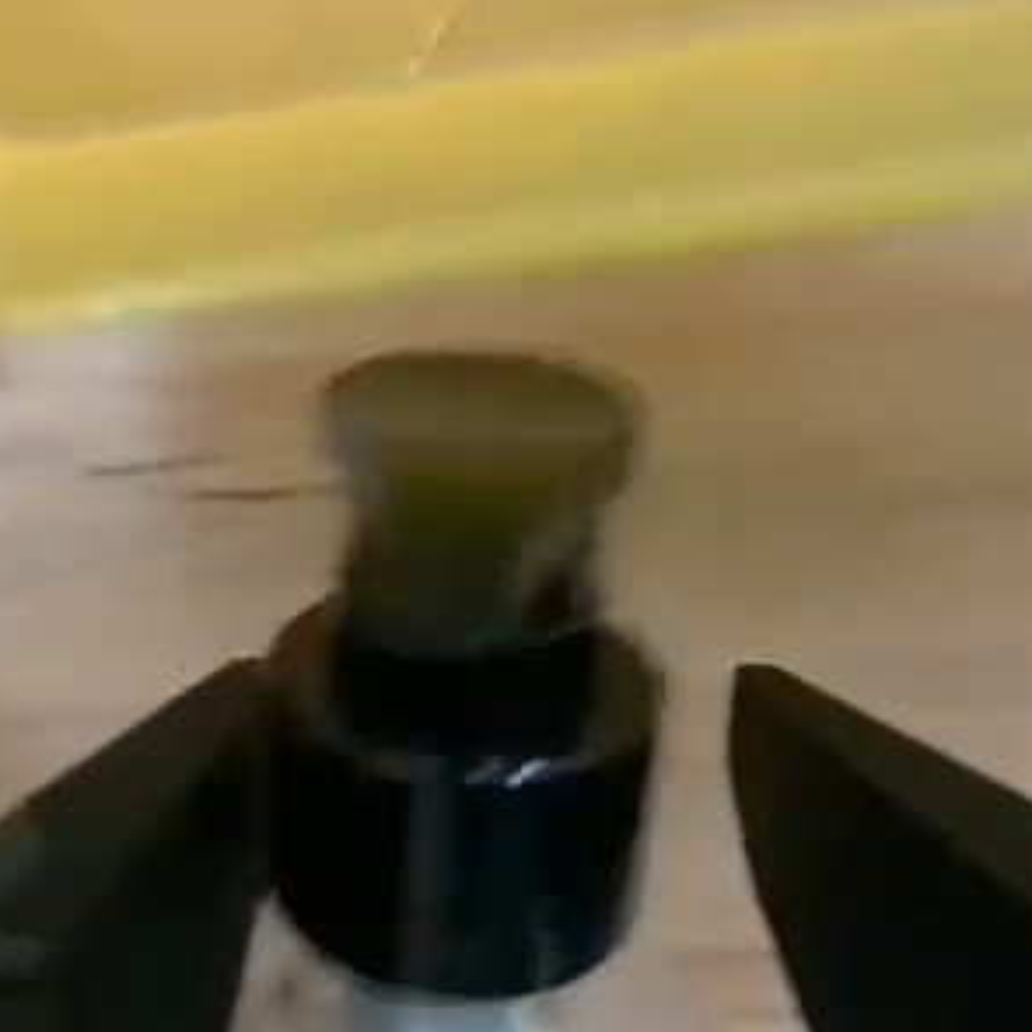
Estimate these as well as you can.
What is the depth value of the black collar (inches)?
I'd estimate 3.2 inches.
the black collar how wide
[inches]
About 1.1 inches.
